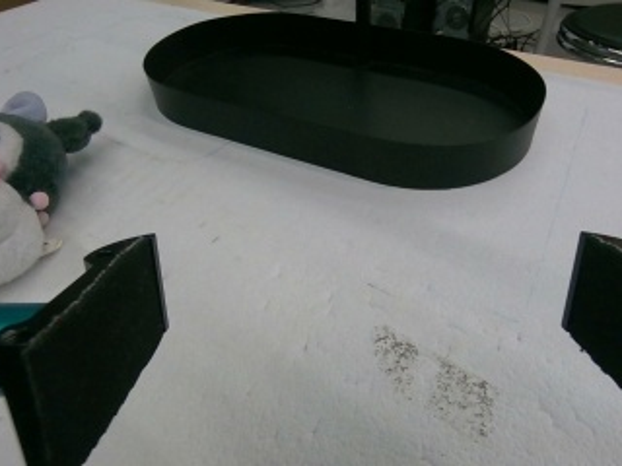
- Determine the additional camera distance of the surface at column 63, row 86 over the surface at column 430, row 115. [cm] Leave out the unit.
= 7.3
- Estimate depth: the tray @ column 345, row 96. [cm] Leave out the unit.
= 32.6
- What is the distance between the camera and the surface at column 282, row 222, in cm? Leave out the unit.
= 22.8
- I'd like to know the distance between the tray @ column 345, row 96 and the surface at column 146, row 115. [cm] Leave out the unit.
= 15.2
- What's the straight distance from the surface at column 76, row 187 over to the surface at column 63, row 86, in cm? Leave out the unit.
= 16.5
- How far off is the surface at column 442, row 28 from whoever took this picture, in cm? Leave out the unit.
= 154.9
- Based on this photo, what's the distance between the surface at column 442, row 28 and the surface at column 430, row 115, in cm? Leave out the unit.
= 147.8
